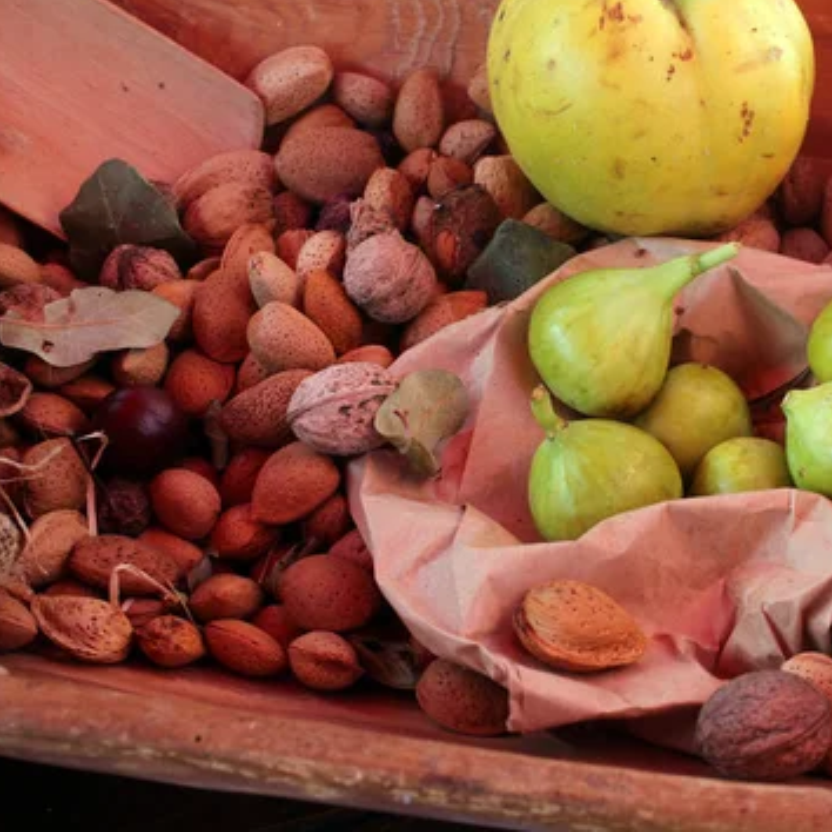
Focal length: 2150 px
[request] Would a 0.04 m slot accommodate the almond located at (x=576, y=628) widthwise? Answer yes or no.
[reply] Yes
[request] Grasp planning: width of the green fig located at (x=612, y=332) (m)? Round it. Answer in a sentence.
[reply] Measured across, the green fig located at (x=612, y=332) comes to 0.04 m.
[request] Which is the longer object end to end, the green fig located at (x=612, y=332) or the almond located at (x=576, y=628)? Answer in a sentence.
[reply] Judging true size, the larger of the green fig located at (x=612, y=332) and the almond located at (x=576, y=628) is the green fig.
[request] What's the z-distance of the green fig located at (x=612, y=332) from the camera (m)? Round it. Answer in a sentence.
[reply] The camera depth at the green fig located at (x=612, y=332) is 0.59 m.
